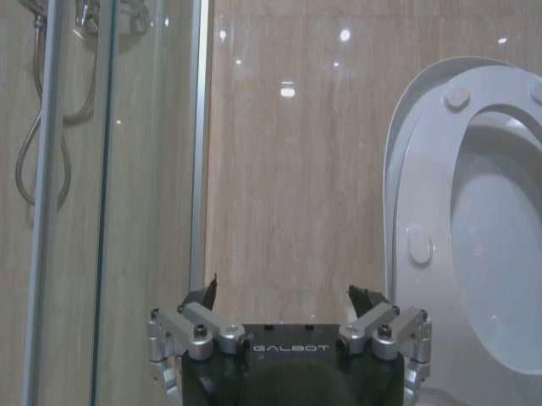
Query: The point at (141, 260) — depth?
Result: The depth is 50.0 centimeters.
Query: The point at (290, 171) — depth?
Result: The depth is 75.7 centimeters.
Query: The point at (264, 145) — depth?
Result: The depth is 76.8 centimeters.
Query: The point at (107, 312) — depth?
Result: The depth is 40.3 centimeters.
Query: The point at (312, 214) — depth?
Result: The depth is 74.1 centimeters.
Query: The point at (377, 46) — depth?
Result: The depth is 78.5 centimeters.
